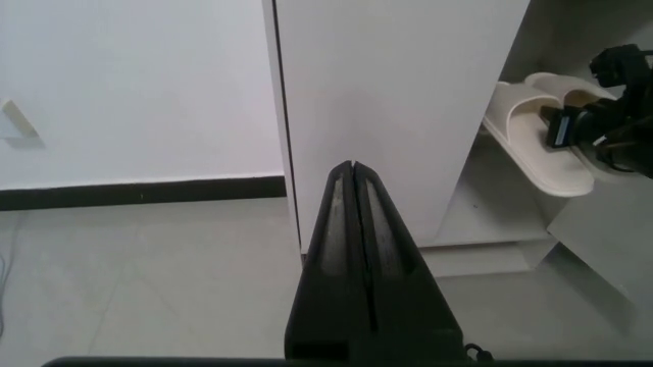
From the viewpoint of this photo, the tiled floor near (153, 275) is 73 centimeters away.
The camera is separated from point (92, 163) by 77 centimeters.
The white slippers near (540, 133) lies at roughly 43 centimeters from the camera.
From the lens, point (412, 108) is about 40 centimeters away.
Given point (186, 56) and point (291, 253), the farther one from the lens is point (291, 253).
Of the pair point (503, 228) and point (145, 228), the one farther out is point (145, 228).
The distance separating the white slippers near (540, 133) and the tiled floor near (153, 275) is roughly 78 centimeters.
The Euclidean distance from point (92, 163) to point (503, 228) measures 91 centimeters.
